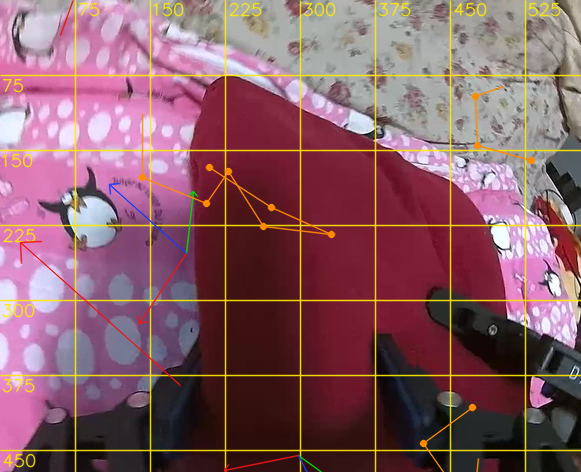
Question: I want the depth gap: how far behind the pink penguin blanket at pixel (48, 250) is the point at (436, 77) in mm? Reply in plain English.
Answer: That's about 210 mm.

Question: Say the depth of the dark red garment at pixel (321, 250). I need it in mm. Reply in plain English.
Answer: 113 mm or so.

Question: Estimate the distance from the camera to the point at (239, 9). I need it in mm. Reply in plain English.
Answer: Roughly 210 mm from the viewpoint.

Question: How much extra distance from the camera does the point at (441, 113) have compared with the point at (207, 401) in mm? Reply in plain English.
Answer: 263 mm more distance.

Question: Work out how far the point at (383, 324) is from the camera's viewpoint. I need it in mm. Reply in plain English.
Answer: About 116 mm from the camera.

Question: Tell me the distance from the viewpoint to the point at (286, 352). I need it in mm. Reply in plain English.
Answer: Its depth is about 89 mm.

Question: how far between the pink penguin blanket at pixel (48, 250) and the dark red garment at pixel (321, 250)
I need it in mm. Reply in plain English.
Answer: Straight line: 133 mm.

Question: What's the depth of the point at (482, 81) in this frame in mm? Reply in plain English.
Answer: Close to 373 mm.

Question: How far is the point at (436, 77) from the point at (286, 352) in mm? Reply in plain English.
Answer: Somewhere around 392 mm.

